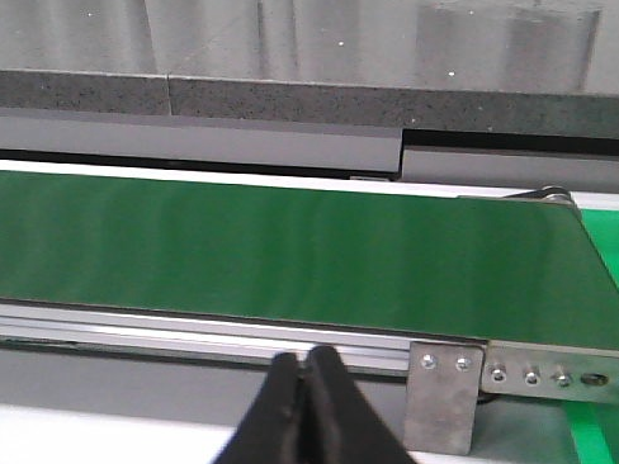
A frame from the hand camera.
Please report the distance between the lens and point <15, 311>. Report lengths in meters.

Approx. 0.318 m.

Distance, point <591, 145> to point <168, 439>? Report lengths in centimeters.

Approx. 46.4 cm.

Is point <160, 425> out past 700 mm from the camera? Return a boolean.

False

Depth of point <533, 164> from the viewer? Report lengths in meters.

Approx. 0.601 m.

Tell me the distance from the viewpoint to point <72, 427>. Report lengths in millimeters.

Approx. 338 mm.

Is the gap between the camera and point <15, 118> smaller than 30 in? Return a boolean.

True

